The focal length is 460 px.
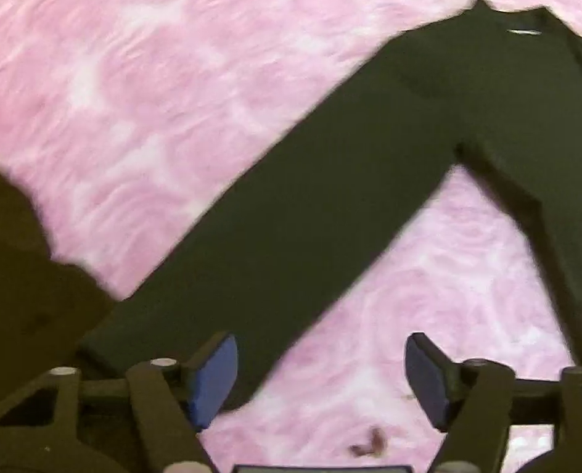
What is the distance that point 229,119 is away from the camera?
437mm

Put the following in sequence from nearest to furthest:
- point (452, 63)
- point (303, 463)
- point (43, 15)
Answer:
point (303, 463)
point (43, 15)
point (452, 63)

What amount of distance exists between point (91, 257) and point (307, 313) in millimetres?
181

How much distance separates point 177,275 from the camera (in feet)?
1.120

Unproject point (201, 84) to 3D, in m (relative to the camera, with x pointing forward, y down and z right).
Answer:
(0.449, -0.156, -0.094)

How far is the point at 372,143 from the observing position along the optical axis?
44.1 cm

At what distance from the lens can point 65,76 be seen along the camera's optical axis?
41.7 centimetres

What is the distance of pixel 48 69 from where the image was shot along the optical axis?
41.5 centimetres

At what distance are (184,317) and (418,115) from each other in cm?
32.0

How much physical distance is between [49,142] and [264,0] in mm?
315

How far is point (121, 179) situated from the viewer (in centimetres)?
38.6

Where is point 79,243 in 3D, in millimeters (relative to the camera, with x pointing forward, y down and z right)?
(354, 6, -176)

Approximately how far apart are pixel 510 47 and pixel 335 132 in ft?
1.140

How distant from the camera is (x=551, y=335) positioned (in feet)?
1.302

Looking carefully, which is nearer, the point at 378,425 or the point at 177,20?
the point at 378,425

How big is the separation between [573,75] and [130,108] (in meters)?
0.638

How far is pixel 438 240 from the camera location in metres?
0.421

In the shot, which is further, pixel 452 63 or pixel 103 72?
pixel 452 63

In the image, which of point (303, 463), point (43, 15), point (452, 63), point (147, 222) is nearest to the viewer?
point (303, 463)

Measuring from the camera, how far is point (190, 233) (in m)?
0.368

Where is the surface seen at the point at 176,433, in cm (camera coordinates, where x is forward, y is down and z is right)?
(7.4, 3.4, -2.1)

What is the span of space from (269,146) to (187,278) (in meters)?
0.159

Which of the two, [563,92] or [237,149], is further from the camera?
[563,92]
